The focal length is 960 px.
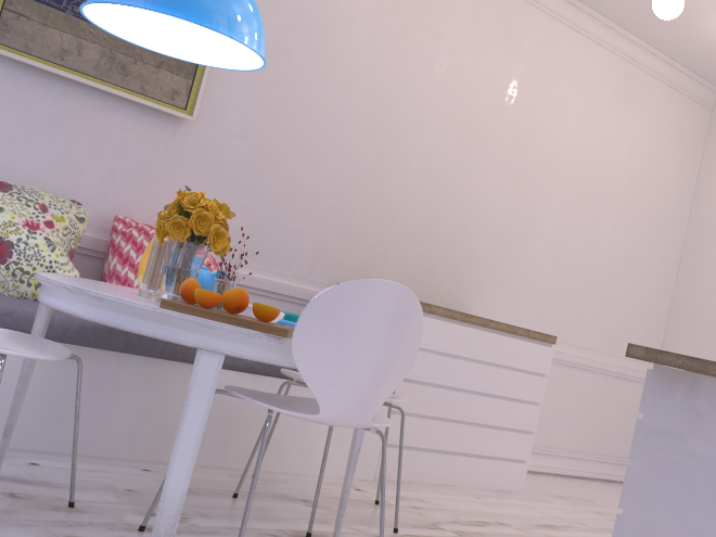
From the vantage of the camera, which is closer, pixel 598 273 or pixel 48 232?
pixel 48 232

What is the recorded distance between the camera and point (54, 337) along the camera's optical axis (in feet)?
11.4

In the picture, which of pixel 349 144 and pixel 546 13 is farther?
pixel 546 13

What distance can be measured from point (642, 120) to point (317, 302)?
4.58 metres

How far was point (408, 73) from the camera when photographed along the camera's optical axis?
206 inches

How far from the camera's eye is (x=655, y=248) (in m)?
6.74

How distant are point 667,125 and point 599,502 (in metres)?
2.80

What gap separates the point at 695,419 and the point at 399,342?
1.00m

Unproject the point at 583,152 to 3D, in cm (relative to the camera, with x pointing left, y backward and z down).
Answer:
(-147, -617, -76)

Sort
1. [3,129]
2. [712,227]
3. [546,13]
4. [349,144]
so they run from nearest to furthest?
[3,129] < [349,144] < [546,13] < [712,227]

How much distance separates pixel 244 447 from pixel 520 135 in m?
2.77

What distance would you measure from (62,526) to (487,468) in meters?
2.71

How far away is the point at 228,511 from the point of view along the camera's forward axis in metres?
3.27

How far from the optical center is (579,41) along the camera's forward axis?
603 centimetres

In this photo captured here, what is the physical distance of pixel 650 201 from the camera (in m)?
6.65

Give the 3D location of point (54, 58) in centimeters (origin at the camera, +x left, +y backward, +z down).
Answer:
(125, -406, -88)

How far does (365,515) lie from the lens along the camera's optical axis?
367 centimetres

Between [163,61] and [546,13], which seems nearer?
[163,61]

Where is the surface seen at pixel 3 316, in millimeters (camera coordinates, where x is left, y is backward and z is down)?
(1187, -3359, 157)

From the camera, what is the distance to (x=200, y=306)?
2.71m

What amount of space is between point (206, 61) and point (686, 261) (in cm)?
473

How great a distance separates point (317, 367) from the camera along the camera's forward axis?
8.54 feet

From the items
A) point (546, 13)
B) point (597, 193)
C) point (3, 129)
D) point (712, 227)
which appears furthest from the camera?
point (712, 227)
